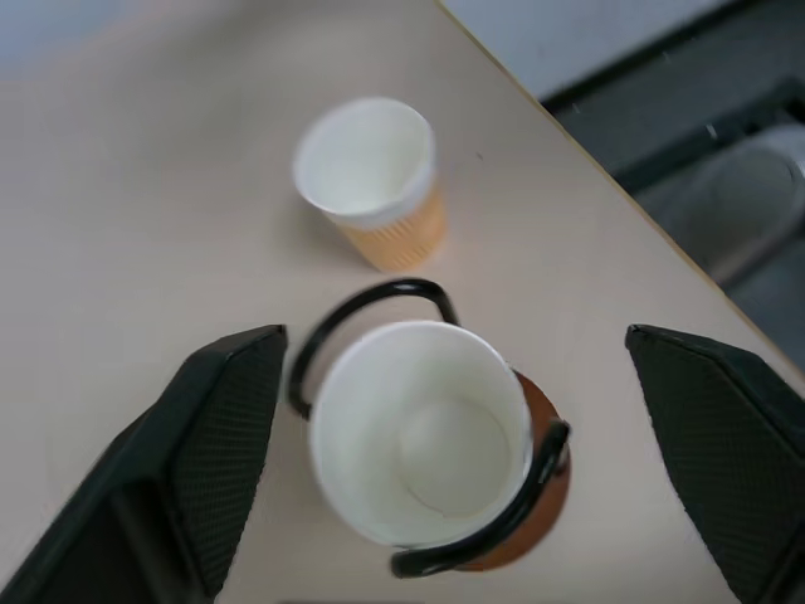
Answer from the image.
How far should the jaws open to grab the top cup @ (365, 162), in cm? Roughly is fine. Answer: My estimate is 7 centimeters.
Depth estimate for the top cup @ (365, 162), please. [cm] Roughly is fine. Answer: I'd say 26 centimeters.
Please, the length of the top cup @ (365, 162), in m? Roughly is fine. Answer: I'd guess 0.09 meters.
